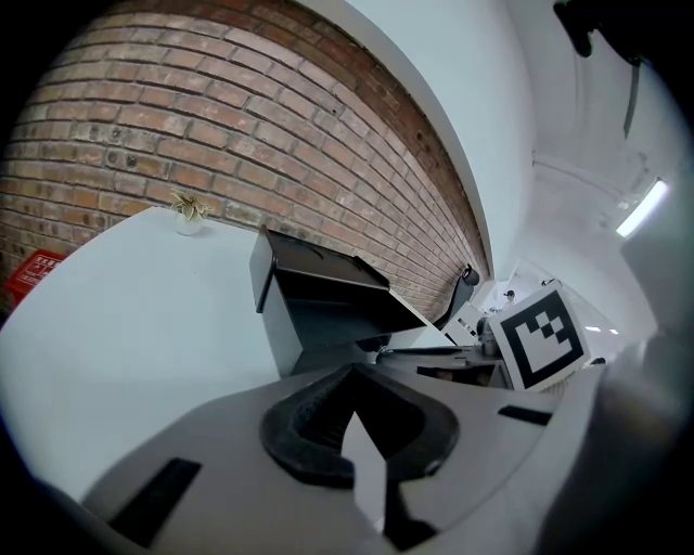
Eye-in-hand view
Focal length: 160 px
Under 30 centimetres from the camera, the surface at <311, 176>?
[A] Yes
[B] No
[B] No
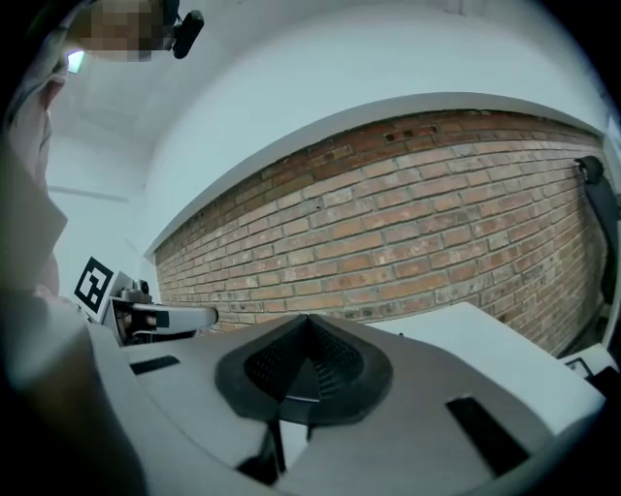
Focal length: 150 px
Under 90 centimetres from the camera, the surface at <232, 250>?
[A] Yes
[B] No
[A] Yes
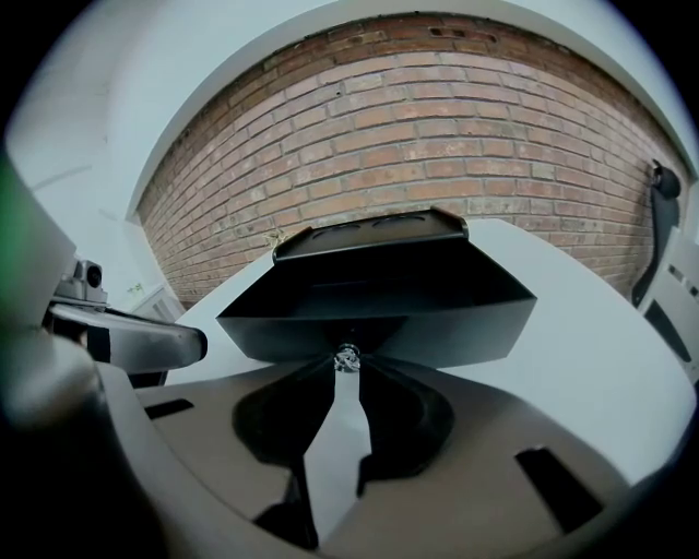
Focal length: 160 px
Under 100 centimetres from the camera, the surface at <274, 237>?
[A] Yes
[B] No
[A] Yes
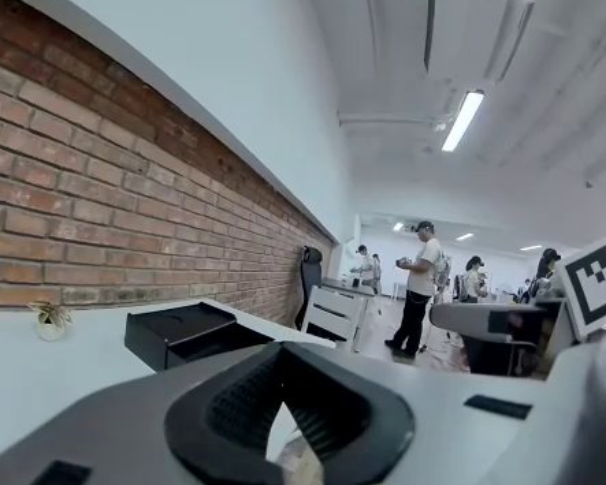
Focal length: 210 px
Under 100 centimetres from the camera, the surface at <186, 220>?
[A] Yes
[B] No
[A] Yes
